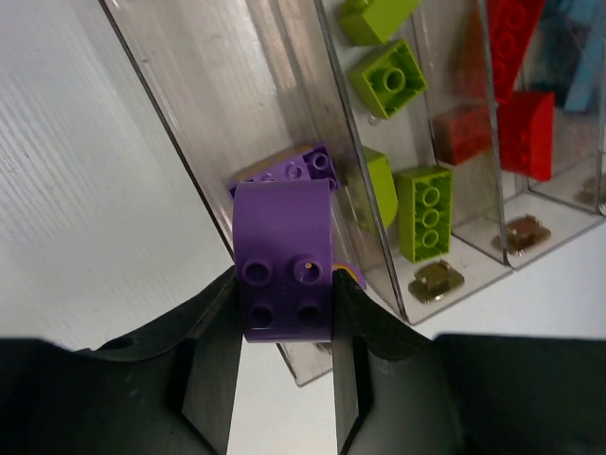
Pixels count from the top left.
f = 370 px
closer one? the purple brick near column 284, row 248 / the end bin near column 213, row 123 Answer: The purple brick.
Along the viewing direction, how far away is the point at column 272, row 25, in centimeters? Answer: The depth is 20.2cm.
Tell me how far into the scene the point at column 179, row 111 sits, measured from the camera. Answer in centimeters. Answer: 20.4cm or so.
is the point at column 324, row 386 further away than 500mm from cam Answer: no
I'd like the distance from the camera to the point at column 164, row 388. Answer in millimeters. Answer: That's 60mm.
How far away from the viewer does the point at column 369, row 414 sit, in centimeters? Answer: It's 6.5cm away.
